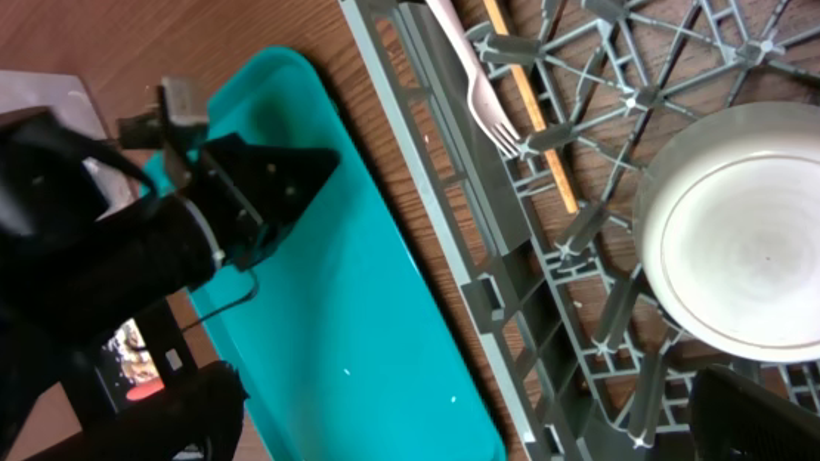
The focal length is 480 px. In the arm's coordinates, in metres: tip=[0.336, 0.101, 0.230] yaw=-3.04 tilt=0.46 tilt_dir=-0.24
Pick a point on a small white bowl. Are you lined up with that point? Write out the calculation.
Small white bowl: pixel (780, 225)
Where the gripper would land: (627, 178)
Offset right in the image ≈ 0.070 m
Offset up in the image ≈ 0.005 m, ignoring height (the point only appears below the landing spot because of the viewpoint)
Image right, in the arm's axes = (cos(yaw), sin(yaw)) = (cos(-3.04), sin(-3.04)) = (-0.995, -0.101)
Image up, in the arm's axes = (-sin(yaw), cos(yaw)) = (0.101, -0.995)
Move = offset right × image right + offset up × image up = 0.070 × (-0.995, -0.101) + 0.005 × (0.101, -0.995) = (-0.069, -0.012) m
Target = tip + move = (0.336, 0.101) + (-0.069, -0.012) = (0.267, 0.089) m
Distance to move = √((-0.069)² + (-0.012)²) = 0.070 m
Lined up (within 0.02 m)? 0.070 ≥ 0.02, so no
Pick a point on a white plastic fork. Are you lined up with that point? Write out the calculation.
White plastic fork: pixel (485, 105)
Where the gripper would land: (627, 178)
Offset right in the image ≈ -0.087 m
Offset up in the image ≈ 0.042 m
Image right, in the arm's axes = (cos(yaw), sin(yaw)) = (cos(-3.04), sin(-3.04)) = (-0.995, -0.101)
Image up, in the arm's axes = (-sin(yaw), cos(yaw)) = (0.101, -0.995)
Move = offset right × image right + offset up × image up = -0.087 × (-0.995, -0.101) + 0.042 × (0.101, -0.995) = (0.091, -0.033) m
Target = tip + move = (0.336, 0.101) + (0.091, -0.033) = (0.427, 0.068) m
Distance to move = √(0.091² + (-0.033)²) = 0.097 m
Lined up (within 0.02 m)? 0.097 ≥ 0.02, so no
